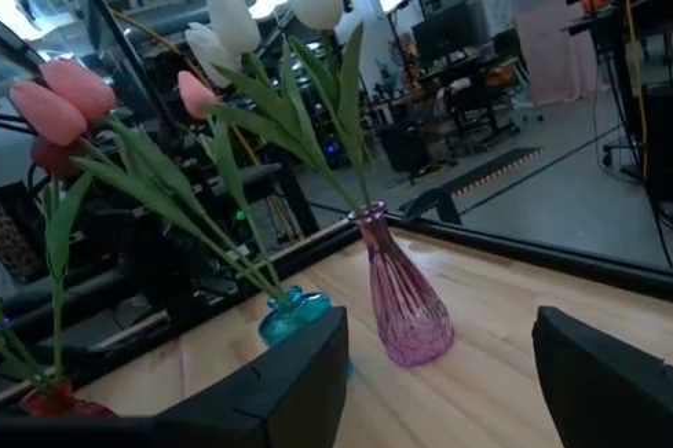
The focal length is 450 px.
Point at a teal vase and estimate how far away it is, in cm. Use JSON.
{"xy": [293, 314], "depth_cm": 39.8}
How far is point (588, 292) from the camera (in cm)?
39.7
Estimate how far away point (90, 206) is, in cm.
49.1
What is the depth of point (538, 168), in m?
3.502
